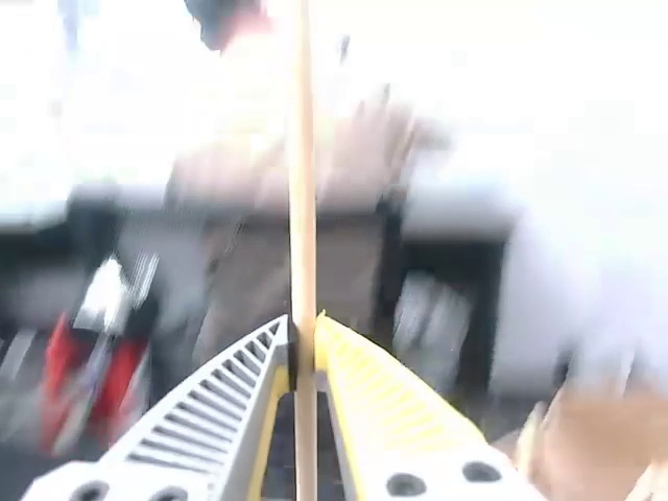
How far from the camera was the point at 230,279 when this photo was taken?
0.71m

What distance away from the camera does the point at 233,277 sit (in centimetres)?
70.5

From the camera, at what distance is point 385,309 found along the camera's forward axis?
683 millimetres

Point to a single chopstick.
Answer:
(304, 157)

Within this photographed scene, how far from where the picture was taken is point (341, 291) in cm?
65.5

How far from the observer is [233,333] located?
0.72 m

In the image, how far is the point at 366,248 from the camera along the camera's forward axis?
645 mm
